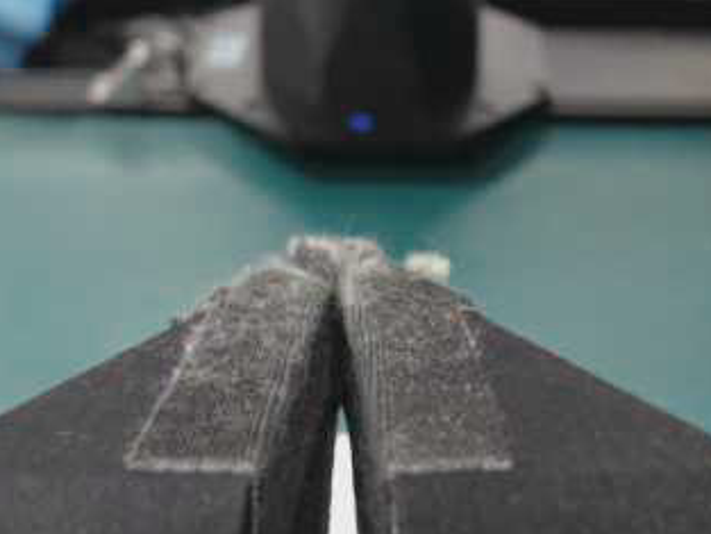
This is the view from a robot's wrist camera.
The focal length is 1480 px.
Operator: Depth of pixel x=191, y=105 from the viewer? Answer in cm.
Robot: 82.2
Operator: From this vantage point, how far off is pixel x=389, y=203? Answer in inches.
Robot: 29.4
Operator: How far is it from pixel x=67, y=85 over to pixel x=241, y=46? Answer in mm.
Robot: 103
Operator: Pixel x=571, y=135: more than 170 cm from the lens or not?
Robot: No
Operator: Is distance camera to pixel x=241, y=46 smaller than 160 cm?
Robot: Yes
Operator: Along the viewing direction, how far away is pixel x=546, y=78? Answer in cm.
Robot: 81.8
